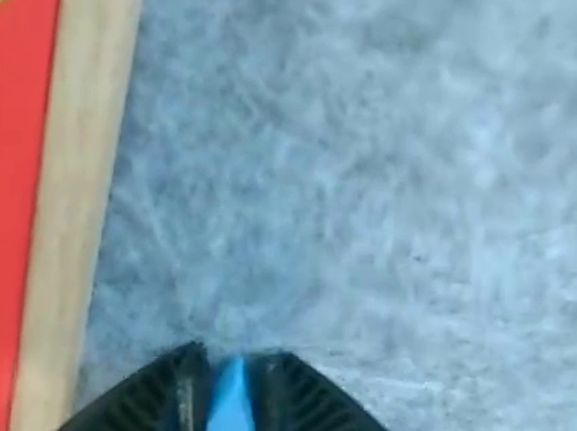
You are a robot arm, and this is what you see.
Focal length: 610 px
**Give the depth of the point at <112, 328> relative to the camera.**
0.12 meters

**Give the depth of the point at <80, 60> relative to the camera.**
0.09 meters

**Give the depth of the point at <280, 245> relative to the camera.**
0.11 meters

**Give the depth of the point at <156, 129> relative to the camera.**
0.10 meters

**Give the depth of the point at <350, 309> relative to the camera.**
0.12 meters

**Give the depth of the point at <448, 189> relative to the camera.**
0.11 meters

